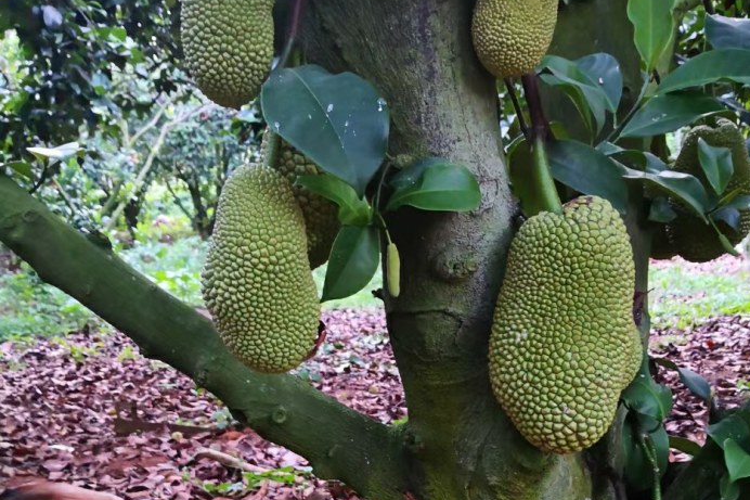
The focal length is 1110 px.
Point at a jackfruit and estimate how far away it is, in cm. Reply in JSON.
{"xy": [565, 327], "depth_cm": 118.9}
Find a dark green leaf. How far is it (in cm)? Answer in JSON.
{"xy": [330, 120], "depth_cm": 109.9}
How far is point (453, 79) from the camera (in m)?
1.226
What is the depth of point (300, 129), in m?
1.088
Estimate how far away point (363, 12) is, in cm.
120.0
